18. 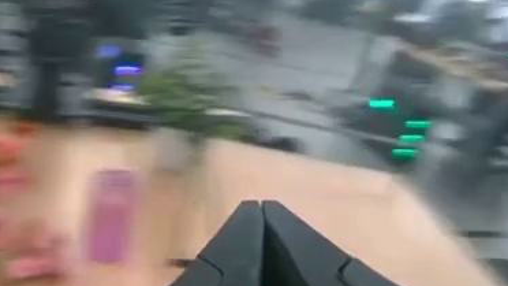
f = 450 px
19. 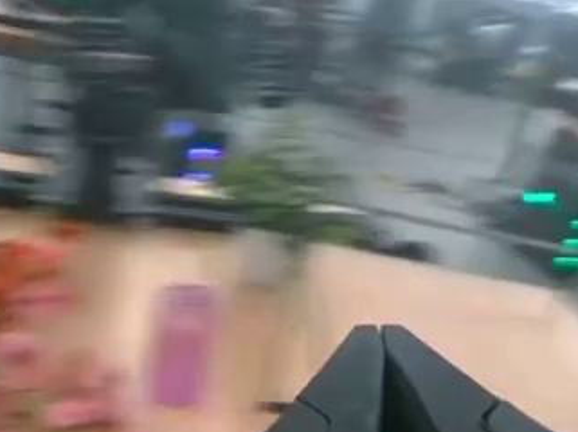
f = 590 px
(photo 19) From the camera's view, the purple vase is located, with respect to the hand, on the left.
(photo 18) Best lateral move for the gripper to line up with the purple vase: left.
